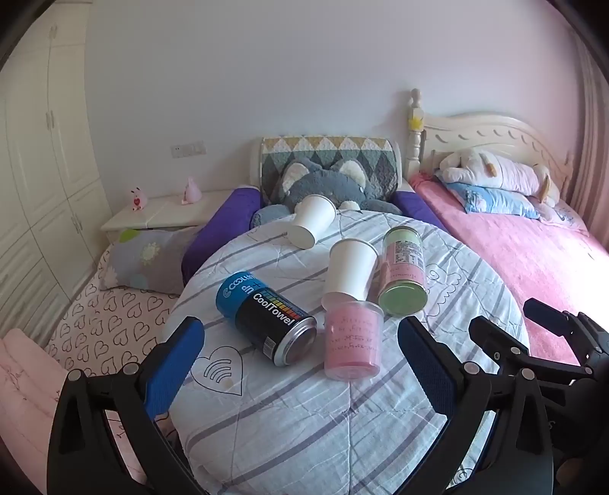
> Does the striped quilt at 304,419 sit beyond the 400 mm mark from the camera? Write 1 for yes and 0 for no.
0
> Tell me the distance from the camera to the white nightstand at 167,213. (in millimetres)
~1193 mm.
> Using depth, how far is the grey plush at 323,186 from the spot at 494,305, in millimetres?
~804 mm.
